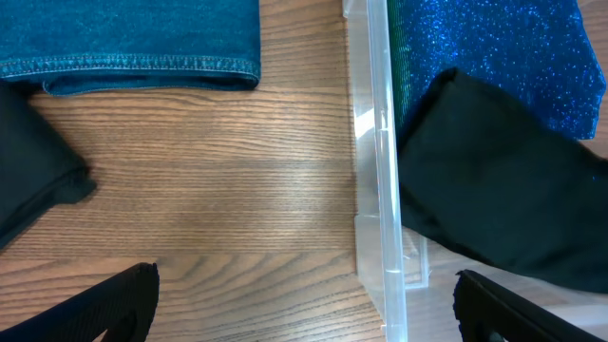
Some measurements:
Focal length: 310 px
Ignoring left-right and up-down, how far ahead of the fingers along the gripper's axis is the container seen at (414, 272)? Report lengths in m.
Looks like 0.16 m.
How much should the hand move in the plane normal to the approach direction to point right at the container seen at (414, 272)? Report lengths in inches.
Move 4 in right and 6 in down.
